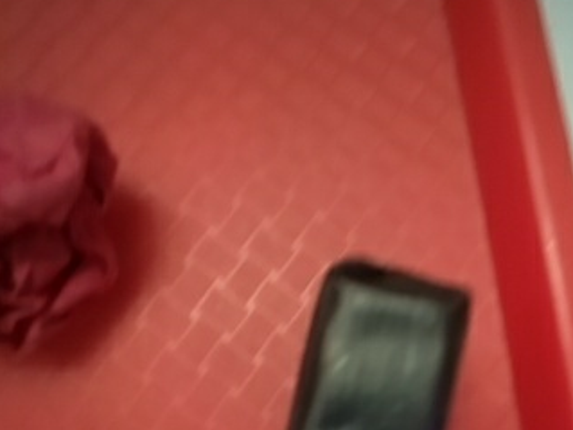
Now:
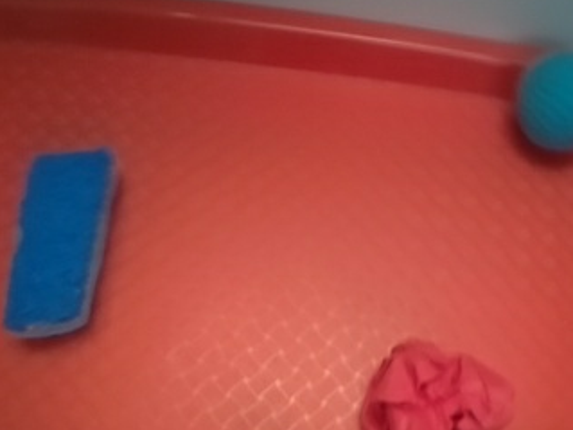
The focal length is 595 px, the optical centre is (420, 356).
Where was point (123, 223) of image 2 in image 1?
out of view
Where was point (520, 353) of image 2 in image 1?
[201, 105]
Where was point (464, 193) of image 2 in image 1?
out of view
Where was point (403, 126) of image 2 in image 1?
out of view
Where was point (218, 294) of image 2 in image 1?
out of view
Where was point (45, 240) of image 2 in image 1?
out of view
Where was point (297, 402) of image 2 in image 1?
out of view
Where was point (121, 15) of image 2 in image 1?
out of view
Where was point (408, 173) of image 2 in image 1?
out of view
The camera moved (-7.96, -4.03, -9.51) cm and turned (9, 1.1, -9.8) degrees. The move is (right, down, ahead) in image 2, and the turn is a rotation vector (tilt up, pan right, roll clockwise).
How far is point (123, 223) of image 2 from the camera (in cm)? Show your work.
Same point in image 1: out of view, so can't triangulate
Estimated depth ≈ 21.1 cm
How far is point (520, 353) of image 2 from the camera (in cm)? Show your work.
Same point in image 1: (201, 105)
Lens distortion: small
Corrected for the turn = (201, 105) rotated by (-9, -1.1, 9.8) degrees = (237, 175)
Parallax in x = 237 - 520 = -283 px
Pixels from centre = 237 - 420 = -183 px
Depth = (focal length · move right - pixels from centre · move ahead) / parallax = (595 · (-7.96) - (-183) · (-9.51)) / (-283) = (-4736.2 - 1740.33) / (-283) = -6476.53 / (-283) = 22.9 cm
